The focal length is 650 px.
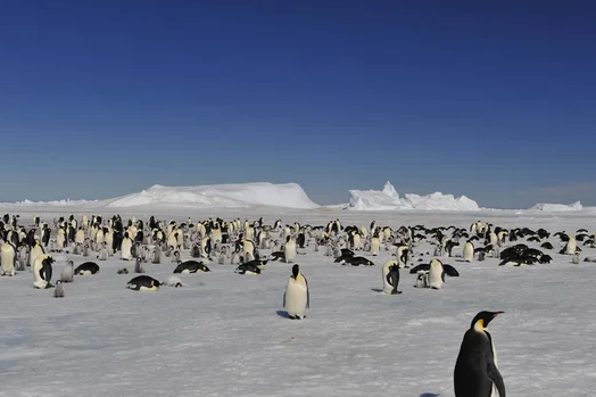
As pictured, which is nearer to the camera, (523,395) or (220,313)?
(523,395)

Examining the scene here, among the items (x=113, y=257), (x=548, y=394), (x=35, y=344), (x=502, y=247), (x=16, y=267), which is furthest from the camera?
(x=502, y=247)

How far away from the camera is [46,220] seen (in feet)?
170

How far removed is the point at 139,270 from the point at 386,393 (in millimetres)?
12240

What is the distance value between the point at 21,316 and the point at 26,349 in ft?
8.41

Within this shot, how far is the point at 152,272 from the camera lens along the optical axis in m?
18.0

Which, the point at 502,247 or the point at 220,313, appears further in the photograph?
the point at 502,247

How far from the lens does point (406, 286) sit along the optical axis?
1487 cm

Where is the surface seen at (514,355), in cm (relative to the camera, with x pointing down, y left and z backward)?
(188, -259, -773)

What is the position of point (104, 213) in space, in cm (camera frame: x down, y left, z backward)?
(152, 1983, -6680)

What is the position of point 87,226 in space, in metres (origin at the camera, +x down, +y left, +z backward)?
(1.38, 10.18, -31.53)

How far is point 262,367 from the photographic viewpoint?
290 inches

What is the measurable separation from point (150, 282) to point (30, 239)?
10.8 m

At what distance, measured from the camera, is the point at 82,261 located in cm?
2131

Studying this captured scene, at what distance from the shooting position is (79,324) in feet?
32.7

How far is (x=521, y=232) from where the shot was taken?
37.6 metres

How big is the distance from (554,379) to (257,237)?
2398cm

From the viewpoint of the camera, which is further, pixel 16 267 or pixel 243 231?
pixel 243 231

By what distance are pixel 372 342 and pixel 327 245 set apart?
1903cm

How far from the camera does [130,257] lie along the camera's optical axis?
22.5m

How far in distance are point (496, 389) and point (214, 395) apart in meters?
2.66

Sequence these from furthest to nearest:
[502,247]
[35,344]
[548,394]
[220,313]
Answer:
[502,247] > [220,313] > [35,344] > [548,394]

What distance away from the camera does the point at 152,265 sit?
20.1m
